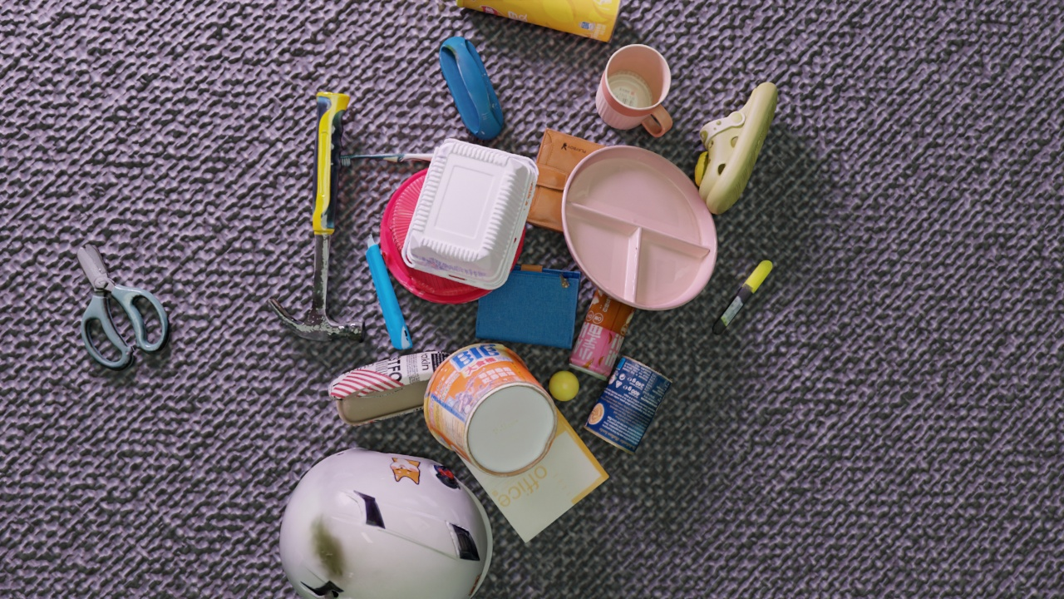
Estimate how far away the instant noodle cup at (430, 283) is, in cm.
98.4
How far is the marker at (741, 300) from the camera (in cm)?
104.5
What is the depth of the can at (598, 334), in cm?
101.1
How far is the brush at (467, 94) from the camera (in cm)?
100.3
